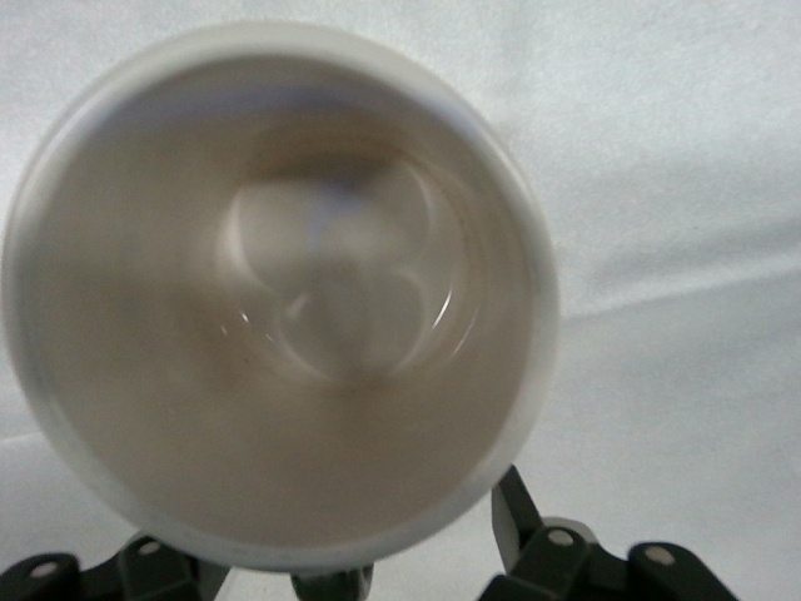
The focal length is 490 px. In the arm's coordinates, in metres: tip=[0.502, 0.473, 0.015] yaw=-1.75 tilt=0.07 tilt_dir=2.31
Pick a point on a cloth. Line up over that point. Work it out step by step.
Cloth: pixel (646, 115)
Spot straight below the gripper: (371, 478)
Error right in the image ≈ 0.090 m
Error up in the image ≈ 0.119 m
Image right, in the arm's axes = (cos(yaw), sin(yaw)) = (cos(-1.75), sin(-1.75)) = (-0.178, -0.984)
Image up, in the arm's axes = (-sin(yaw), cos(yaw)) = (0.984, -0.178)
Move = error right × image right + error up × image up = 0.090 × (-0.178, -0.984) + 0.119 × (0.984, -0.178) = (0.101, -0.110) m
New position = tip + move = (0.502, 0.473) + (0.101, -0.110) = (0.603, 0.363) m
Length of the move = √(0.101² + (-0.110)²) = 0.149 m
Lined up before moving (within 0.02 m)? 0.149 ≥ 0.02, so no
